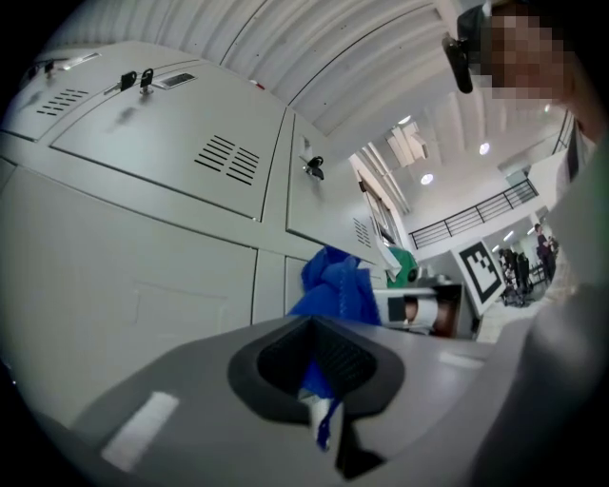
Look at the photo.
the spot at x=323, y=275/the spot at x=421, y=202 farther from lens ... The spot at x=421, y=202.
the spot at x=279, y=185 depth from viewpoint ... 18.2 cm.
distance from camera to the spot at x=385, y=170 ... 411.6 cm.
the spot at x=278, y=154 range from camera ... 20.6 cm.
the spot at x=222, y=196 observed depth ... 12.3 cm.
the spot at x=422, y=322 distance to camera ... 8.8 cm.
